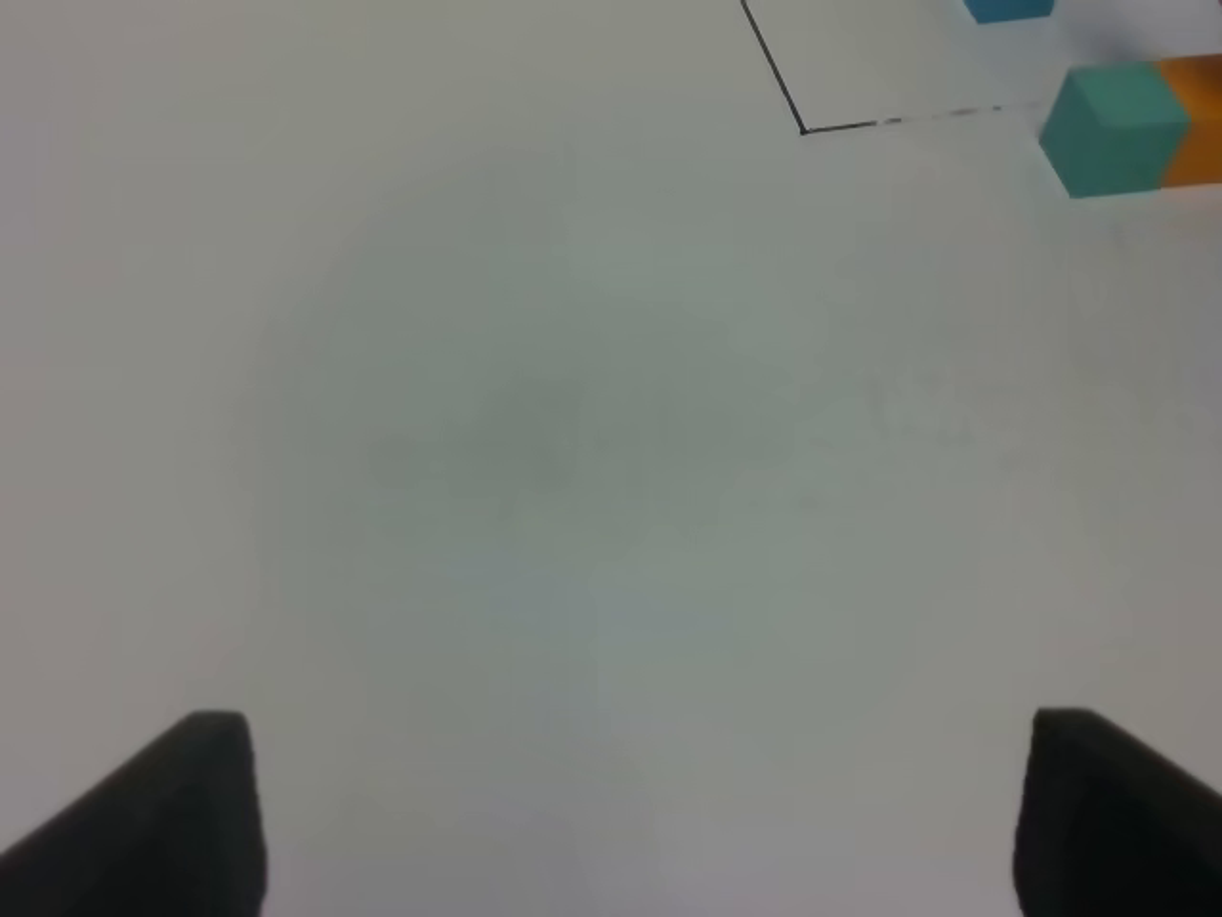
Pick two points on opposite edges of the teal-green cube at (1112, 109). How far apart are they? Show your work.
True size ≈ 5.5 cm
Edges: (1109, 65), (1120, 191)
Apparent size = √((1120 − 1109)² + (191 − 65)²) = 126 px
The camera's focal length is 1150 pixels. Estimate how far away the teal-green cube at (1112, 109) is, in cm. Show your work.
Distance from the camera = focal length × true size / apparent size = 1150 × 5.5 / 126 = 50.2 cm
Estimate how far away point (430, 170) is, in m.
0.510
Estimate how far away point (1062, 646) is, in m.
0.394
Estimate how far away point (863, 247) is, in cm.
50.1
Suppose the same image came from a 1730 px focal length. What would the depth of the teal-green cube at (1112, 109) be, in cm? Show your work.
Distance from the camera = focal length × true size / apparent size = 1730 × 5.5 / 126 = 75.5 cm
